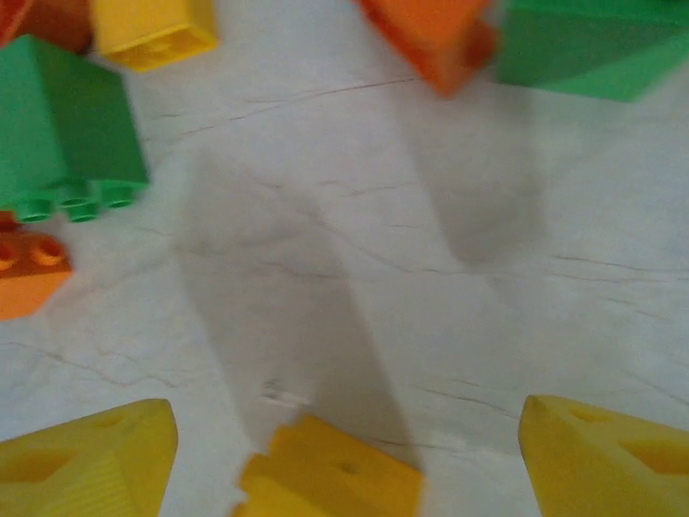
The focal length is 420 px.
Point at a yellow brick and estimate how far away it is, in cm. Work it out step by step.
Position in the image: (142, 35)
Opposite edges: (96, 36), (216, 36)
Size in pixels = 216 − 96 = 120 px
Real size ≈ 3.4 cm
Distance = focal length × real size / size in pixels = 420 × 3.4 / 120 = 11.9 cm
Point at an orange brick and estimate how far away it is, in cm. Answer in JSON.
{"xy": [34, 266], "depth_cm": 13.9}
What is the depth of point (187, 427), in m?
0.142
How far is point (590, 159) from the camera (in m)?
0.099
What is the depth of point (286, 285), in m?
0.126
